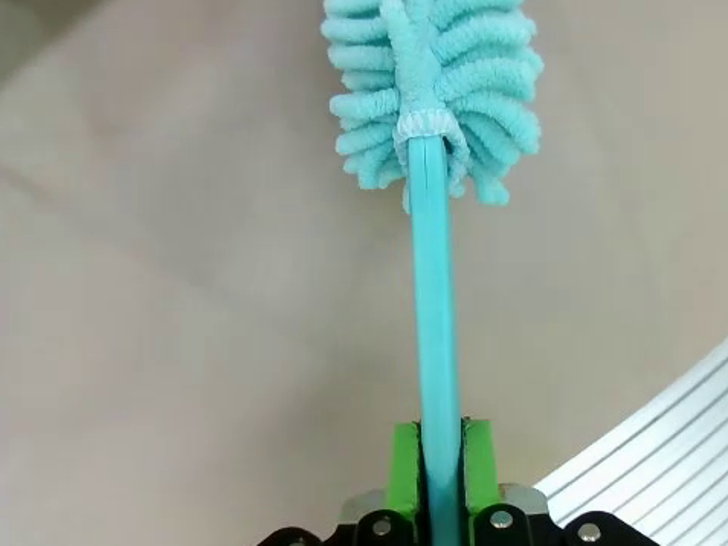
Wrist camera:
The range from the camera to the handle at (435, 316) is 13 cm.
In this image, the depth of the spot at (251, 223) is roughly 31 cm.
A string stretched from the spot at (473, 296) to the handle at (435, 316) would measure 19 cm.
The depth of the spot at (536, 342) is 32 cm.
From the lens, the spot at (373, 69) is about 15 cm away.
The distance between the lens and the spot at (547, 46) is 31 cm.
